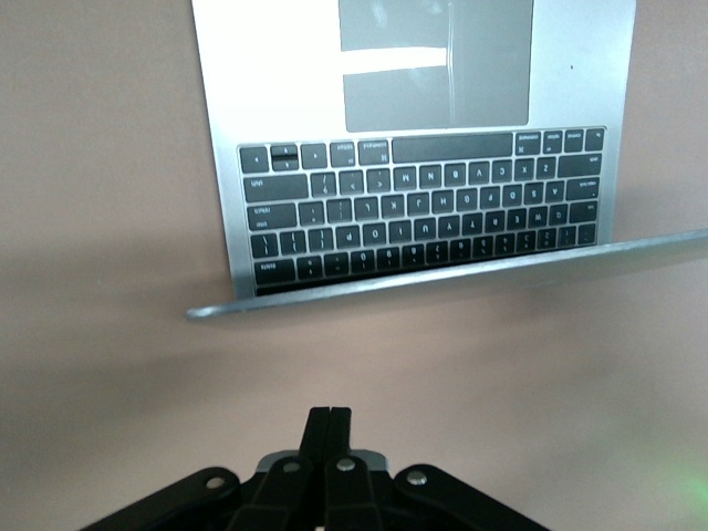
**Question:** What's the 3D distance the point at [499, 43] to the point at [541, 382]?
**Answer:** About 0.278 m

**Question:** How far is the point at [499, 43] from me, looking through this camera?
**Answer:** About 0.288 m

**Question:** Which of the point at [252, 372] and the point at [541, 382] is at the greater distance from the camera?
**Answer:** The point at [541, 382]

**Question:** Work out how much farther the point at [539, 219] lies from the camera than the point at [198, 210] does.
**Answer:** About 0.059 m

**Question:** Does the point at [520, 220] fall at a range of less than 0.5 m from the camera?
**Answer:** Yes

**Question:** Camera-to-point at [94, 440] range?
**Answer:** About 0.294 m

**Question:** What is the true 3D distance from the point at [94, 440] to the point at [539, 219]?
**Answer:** About 0.361 m

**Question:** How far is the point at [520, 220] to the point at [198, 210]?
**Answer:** About 0.233 m

